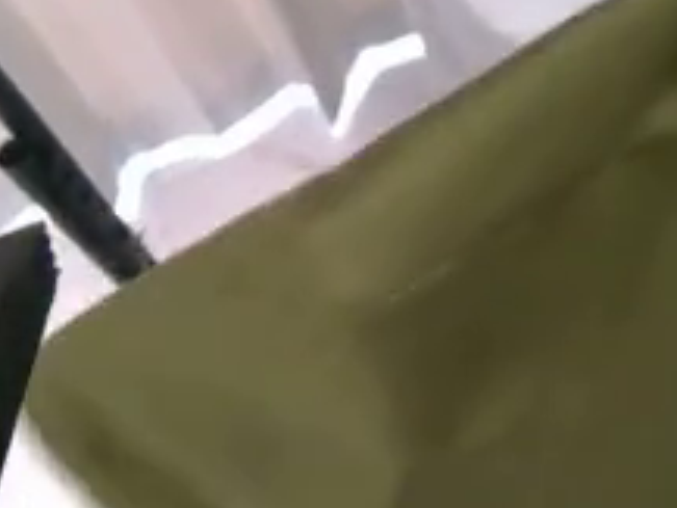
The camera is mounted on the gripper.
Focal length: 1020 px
Prompt: How far does the camera sit from point (394,85) (metres)? Round it. Number only.
Response: 1.6

Prompt: Give an estimate of the distance between point (210,26) and point (375,32). I need it in metres. Round it. Number only.
Response: 0.3

Prompt: Does point (310,57) lie beyond 4 m of the camera? Answer yes or no.
Response: No.

Prompt: What's the range from the camera to point (232,107) (metres)? Round it. Number only.
Response: 1.6

Prompt: Find the real distance, not the image one, between point (394,85) and point (232,107). I need it in metres. Round it. Number only.
Response: 0.3

Prompt: How far does the camera sit from point (375,32) (metres)? Round it. Number only.
Response: 1.6

Prompt: What depth would a depth sensor at the camera report for point (263,138) (metres)? Round it. Number only.
Response: 1.6

